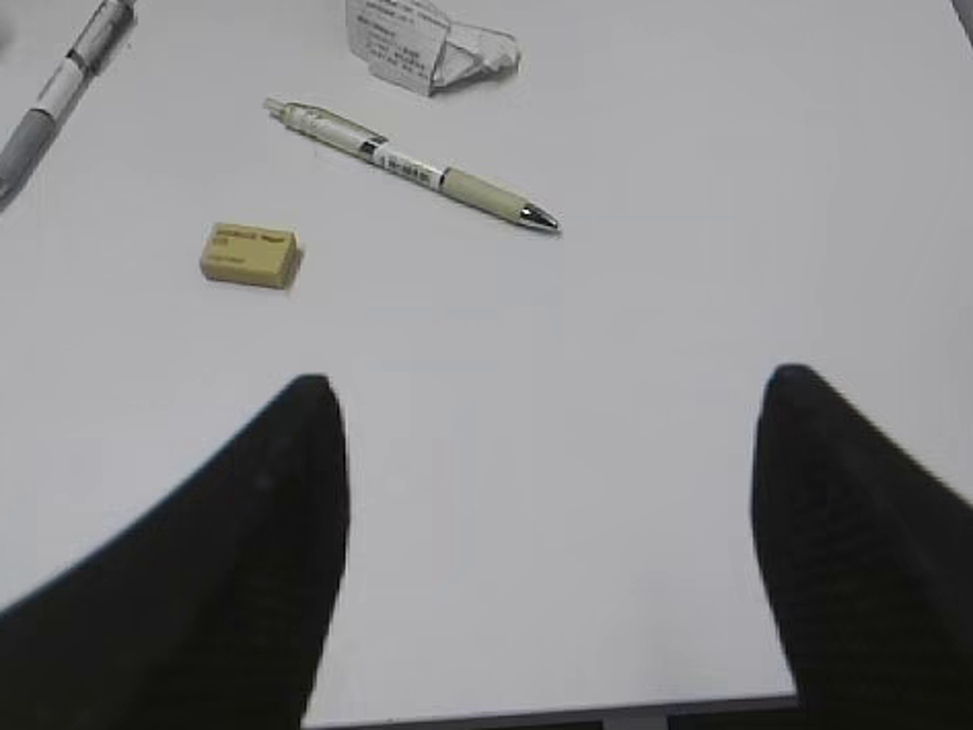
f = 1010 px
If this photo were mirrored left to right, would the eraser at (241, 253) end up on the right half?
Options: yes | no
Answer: yes
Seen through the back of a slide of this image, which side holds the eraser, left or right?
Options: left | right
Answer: right
